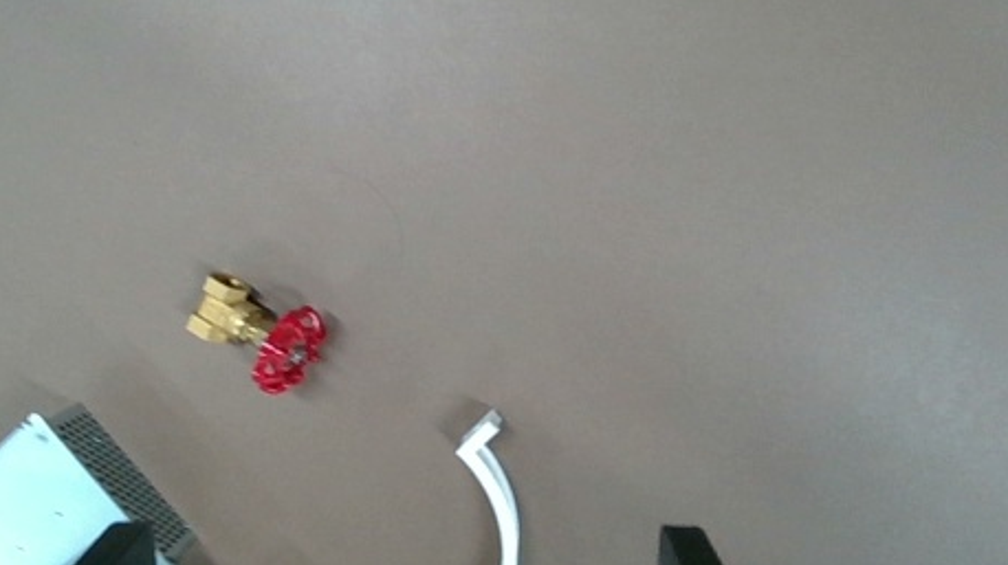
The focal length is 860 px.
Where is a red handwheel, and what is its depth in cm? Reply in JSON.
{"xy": [293, 339], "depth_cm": 44.9}
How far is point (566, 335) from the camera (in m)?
0.476
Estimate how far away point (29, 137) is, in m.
0.496
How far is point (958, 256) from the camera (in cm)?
45.0
